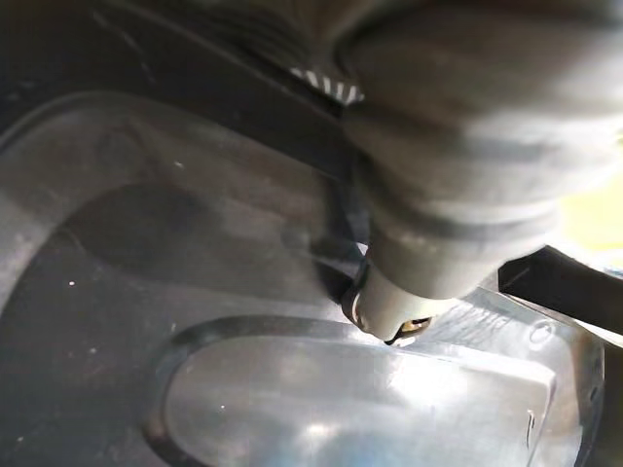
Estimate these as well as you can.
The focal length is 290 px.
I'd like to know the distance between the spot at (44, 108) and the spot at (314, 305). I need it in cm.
9.4

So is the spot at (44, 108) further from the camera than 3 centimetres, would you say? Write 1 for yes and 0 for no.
1

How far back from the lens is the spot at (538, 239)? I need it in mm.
57

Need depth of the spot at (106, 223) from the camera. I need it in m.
0.081

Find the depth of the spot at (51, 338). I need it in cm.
8.1

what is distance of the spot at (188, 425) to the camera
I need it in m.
0.103

